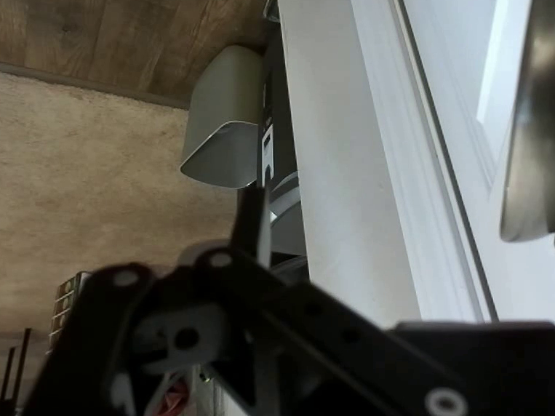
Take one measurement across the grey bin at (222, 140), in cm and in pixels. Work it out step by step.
Real span ≈ 35.1 cm
Opposite edges: (217, 185), (227, 47)
Span in pixels = √((227 - 217)² + (185 - 47)²) = 138 px
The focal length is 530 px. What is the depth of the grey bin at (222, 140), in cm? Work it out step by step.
Depth = focal length × real span / span in pixels = 530 × 35.1 / 138 = 134.8 cm
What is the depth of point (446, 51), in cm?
54.2
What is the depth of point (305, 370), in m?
0.085
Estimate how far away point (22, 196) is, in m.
1.844
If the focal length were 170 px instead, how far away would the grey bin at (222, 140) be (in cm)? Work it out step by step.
Depth = focal length × real span / span in pixels = 170 × 35.1 / 138 = 43.2 cm
